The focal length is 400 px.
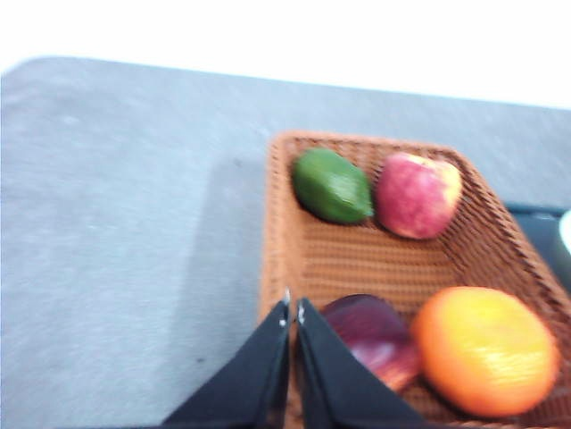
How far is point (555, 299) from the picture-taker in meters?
0.262

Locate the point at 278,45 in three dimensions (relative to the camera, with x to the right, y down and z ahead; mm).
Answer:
(-29, -273, 659)

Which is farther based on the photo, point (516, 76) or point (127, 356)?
point (516, 76)

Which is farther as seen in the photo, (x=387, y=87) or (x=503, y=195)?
(x=387, y=87)

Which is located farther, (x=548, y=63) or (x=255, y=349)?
(x=548, y=63)

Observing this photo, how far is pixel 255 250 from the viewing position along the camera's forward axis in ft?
1.159

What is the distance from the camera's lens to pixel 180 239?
35.4cm

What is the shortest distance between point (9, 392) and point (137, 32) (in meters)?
0.568

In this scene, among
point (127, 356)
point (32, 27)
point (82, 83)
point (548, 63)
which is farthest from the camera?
point (548, 63)

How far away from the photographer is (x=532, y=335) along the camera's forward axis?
0.222m

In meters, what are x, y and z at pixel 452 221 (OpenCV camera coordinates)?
(0.144, 0.007, 0.376)

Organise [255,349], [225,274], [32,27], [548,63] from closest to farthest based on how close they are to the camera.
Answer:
[255,349] < [225,274] < [32,27] < [548,63]

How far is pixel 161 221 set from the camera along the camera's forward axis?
370mm

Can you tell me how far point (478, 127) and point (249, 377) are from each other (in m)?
0.638

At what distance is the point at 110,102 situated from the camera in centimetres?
54.9

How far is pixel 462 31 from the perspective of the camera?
656mm

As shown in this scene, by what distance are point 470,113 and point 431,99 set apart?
2.75 inches

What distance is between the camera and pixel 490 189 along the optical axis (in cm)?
35.7

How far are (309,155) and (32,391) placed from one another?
0.865ft

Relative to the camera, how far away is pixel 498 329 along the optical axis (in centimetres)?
22.3

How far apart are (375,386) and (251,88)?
0.621 metres

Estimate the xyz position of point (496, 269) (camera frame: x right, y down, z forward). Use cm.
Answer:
(15.2, 4.2, 31.0)

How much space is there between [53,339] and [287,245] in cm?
16.5
